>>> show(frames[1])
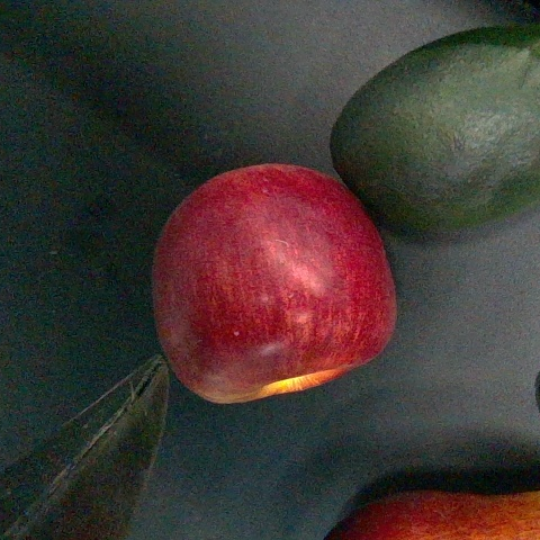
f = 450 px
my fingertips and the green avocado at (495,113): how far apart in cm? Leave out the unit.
7.7
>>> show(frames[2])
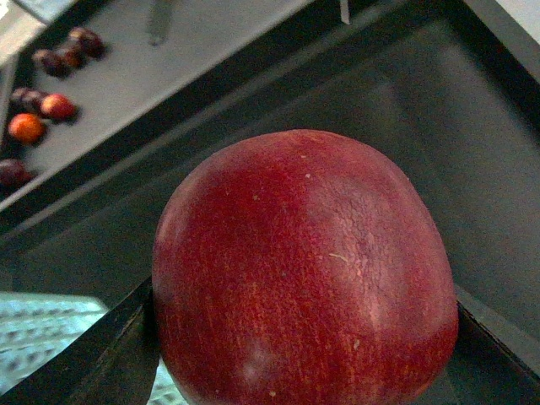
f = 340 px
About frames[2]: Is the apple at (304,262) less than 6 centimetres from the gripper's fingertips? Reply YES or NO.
YES
